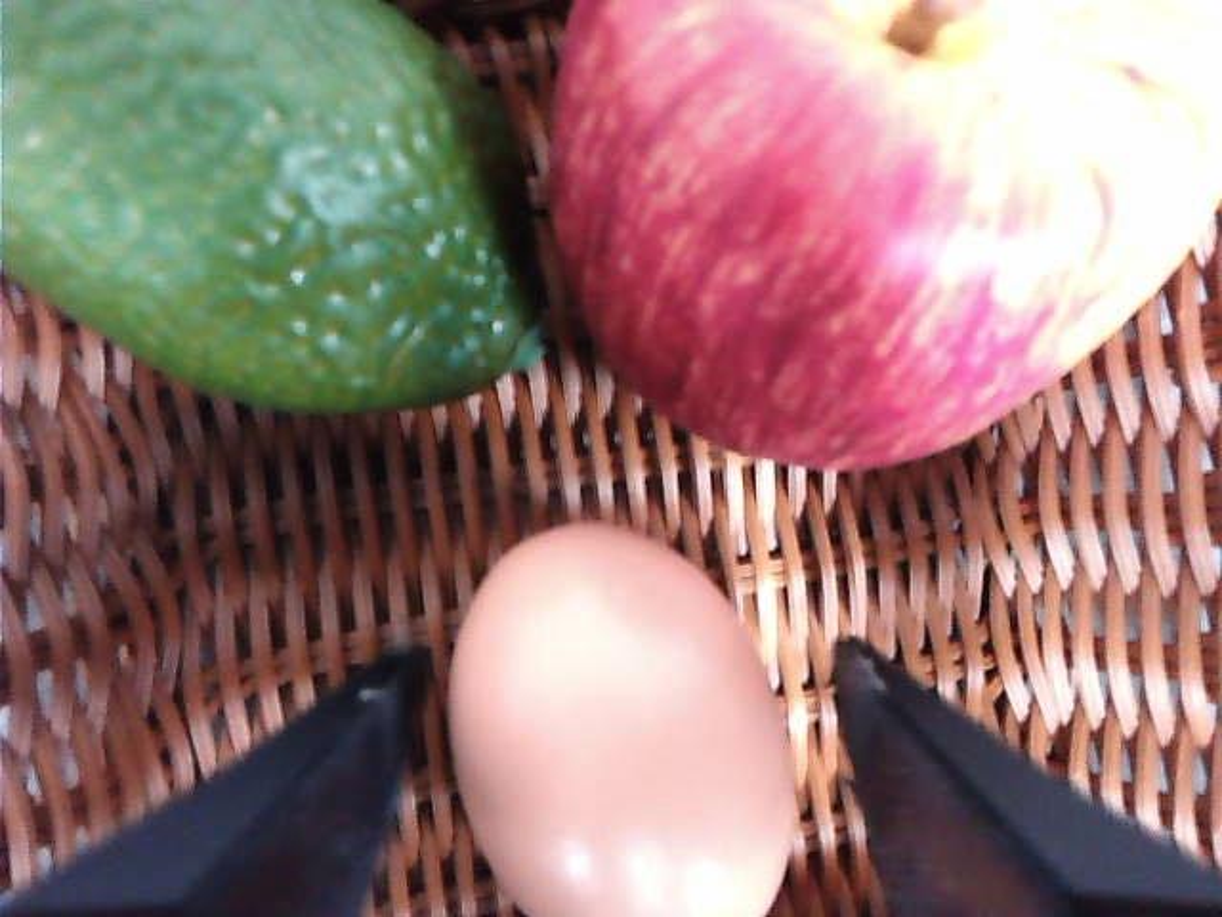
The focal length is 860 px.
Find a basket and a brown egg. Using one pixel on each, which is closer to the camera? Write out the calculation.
Basket: at (210, 553), depth ≈ 13.1 cm
Brown egg: at (617, 730), depth ≈ 9.9 cm
Depths: 9.9 < 13.1
Closer: brown egg
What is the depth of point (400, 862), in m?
0.14
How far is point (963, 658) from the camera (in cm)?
14.5
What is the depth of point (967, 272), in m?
0.07
